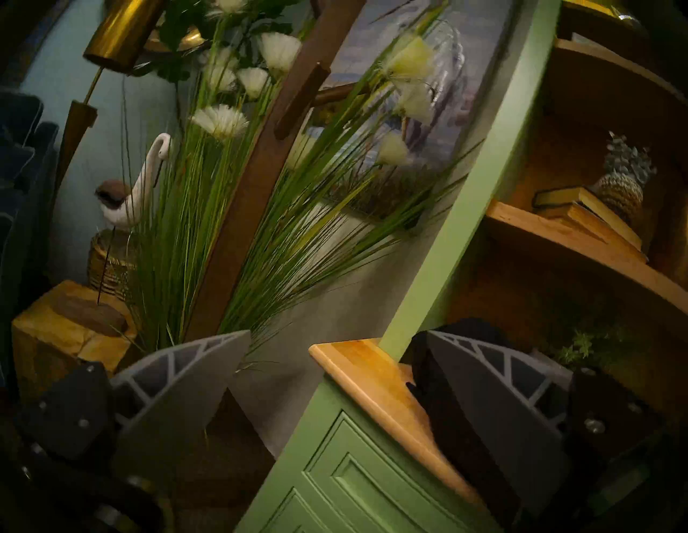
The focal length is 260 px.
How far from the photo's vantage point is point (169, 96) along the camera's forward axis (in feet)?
4.11

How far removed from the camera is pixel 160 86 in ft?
3.93

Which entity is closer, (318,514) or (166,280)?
(318,514)

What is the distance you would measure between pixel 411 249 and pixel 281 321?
61.3 centimetres

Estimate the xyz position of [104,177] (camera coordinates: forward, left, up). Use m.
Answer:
(1.222, 1.291, 0.481)

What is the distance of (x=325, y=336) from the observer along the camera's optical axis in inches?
36.93

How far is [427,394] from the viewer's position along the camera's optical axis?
0.34m

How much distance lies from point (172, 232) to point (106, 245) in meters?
0.71

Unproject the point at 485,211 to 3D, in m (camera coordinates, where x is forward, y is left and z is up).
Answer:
(0.417, -0.242, 0.088)

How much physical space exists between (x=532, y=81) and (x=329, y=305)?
832 mm

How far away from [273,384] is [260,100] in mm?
1013

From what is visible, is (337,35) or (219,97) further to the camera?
(219,97)

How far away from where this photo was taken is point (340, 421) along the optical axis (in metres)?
0.35

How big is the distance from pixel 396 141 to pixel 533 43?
0.41 metres

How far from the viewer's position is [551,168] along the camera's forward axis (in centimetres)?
58.4

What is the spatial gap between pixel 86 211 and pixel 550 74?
2.04m

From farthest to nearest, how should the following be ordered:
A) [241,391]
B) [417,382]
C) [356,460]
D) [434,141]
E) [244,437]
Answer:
1. [241,391]
2. [244,437]
3. [434,141]
4. [417,382]
5. [356,460]

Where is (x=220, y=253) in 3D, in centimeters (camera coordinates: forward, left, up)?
(48.7, 22.7, 2.1)

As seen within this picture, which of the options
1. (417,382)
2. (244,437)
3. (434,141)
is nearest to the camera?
(417,382)

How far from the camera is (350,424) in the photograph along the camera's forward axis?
13.41 inches

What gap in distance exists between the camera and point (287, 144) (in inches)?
17.91

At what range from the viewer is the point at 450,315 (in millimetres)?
682

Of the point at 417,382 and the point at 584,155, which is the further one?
the point at 584,155
